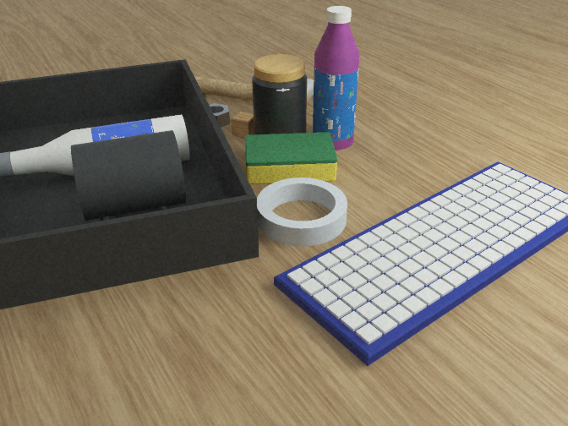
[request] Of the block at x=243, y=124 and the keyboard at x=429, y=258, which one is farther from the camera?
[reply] block
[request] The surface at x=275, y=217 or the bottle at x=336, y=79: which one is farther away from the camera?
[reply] bottle at x=336, y=79
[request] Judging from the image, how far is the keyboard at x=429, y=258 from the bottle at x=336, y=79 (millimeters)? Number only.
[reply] 278
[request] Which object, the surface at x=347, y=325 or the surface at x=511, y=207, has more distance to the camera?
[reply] surface at x=511, y=207
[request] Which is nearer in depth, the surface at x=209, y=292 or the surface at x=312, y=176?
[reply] surface at x=209, y=292
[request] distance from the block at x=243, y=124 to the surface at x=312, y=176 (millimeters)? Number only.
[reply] 152
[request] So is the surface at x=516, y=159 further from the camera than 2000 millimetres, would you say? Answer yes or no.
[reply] No.
